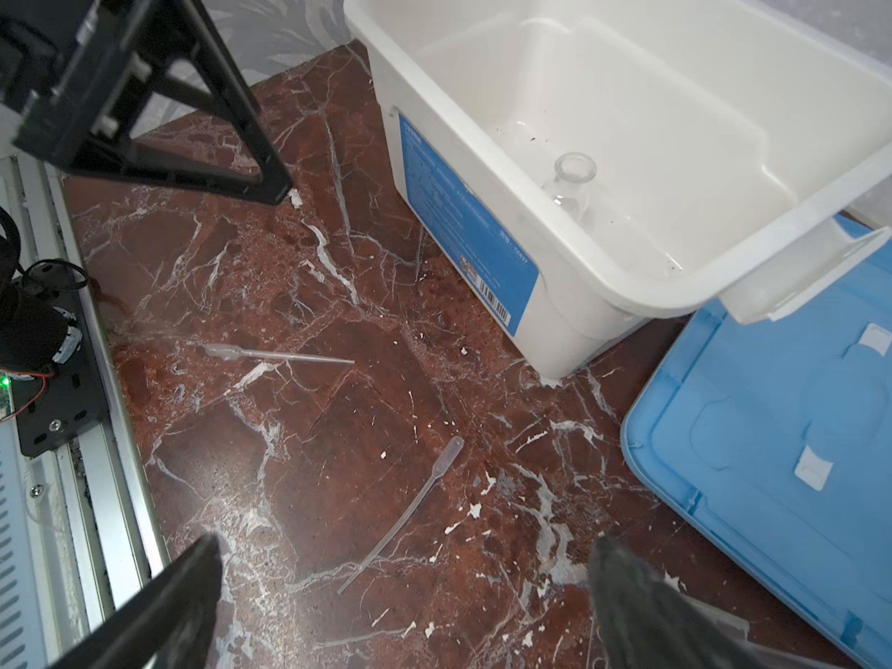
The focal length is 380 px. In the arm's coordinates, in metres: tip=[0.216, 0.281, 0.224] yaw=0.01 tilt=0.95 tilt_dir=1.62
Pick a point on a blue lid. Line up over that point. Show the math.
Blue lid: pixel (788, 437)
Going straight down, the gripper lands at: (415, 548)
Offset right in the picture: about 0.298 m
Offset up in the picture: about 0.070 m
Picture right, in the arm's axes = (cos(yaw), sin(yaw)) = (cos(0.01), sin(0.01)) = (1.000, 0.010)
Picture up, in the arm's axes = (-sin(yaw), cos(yaw)) = (-0.010, 1.000)
Move = offset right * picture right + offset up * picture up = 0.298 * (1.000, 0.010) + 0.070 * (-0.010, 1.000) = (0.297, 0.073) m
Goal = tip + move = (0.216, 0.281) + (0.297, 0.073) = (0.513, 0.354) m
Length of the move = sqrt(0.297^2 + 0.073^2) = 0.306 m
Already lined up (within 0.02 m)? 0.306 >= 0.02, so no
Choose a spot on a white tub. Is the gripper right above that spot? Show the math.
White tub: pixel (739, 124)
Going straight down, the gripper lands at: (415, 548)
Offset right in the picture: about 0.258 m
Offset up in the picture: about 0.265 m
Picture right, in the arm's axes = (cos(yaw), sin(yaw)) = (cos(0.01), sin(0.01)) = (1.000, 0.010)
Picture up, in the arm's axes = (-sin(yaw), cos(yaw)) = (-0.010, 1.000)
Move = offset right * picture right + offset up * picture up = 0.258 * (1.000, 0.010) + 0.265 * (-0.010, 1.000) = (0.255, 0.268) m
Goal = tip + move = (0.216, 0.281) + (0.255, 0.268) = (0.471, 0.549) m
Length of the move = sqrt(0.255^2 + 0.268^2) = 0.370 m
Lined up (within 0.02 m)? 0.370 >= 0.02, so no
